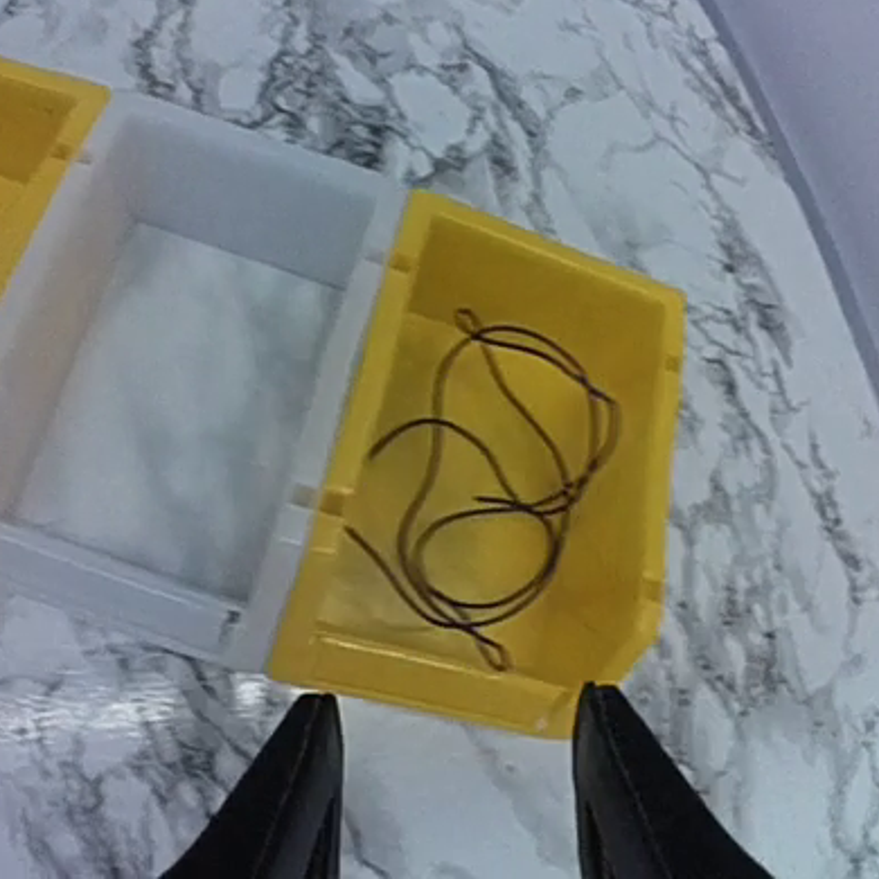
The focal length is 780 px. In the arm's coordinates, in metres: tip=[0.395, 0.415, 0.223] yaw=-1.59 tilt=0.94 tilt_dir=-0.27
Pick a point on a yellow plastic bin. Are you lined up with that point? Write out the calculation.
Yellow plastic bin: at (348, 636)
Going straight down, the gripper lands at: (284, 694)
Gap right in the image ≈ 0.016 m
Gap up in the image ≈ 0.021 m
Image right, in the arm's axes = (cos(yaw), sin(yaw)) = (cos(-1.59), sin(-1.59)) = (-0.019, -1.000)
Image up, in the arm's axes = (-sin(yaw), cos(yaw)) = (1.000, -0.019)
Move = gap right · image right + gap up · image up = 0.016 · (-0.019, -1.000) + 0.021 · (1.000, -0.019) = (0.021, -0.016) m
Target = tip + move = (0.395, 0.415) + (0.021, -0.016) = (0.416, 0.399) m
Distance to move = √(0.021² + (-0.016)²) = 0.026 m
Lined up (within 0.02 m)? 0.026 ≥ 0.02, so no
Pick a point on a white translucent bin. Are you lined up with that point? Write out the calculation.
White translucent bin: at (143, 422)
Going straight down, the gripper lands at: (284, 694)
Gap right in the image ≈ -0.063 m
Gap up in the image ≈ 0.104 m
Image right, in the arm's axes = (cos(yaw), sin(yaw)) = (cos(-1.59), sin(-1.59)) = (-0.019, -1.000)
Image up, in the arm's axes = (-sin(yaw), cos(yaw)) = (1.000, -0.019)
Move = gap right · image right + gap up · image up = -0.063 · (-0.019, -1.000) + 0.104 · (1.000, -0.019) = (0.105, 0.061) m
Target = tip + move = (0.395, 0.415) + (0.105, 0.061) = (0.500, 0.476) m
Distance to move = √(0.105² + 0.061²) = 0.121 m
Lined up (within 0.02 m)? 0.121 ≥ 0.02, so no
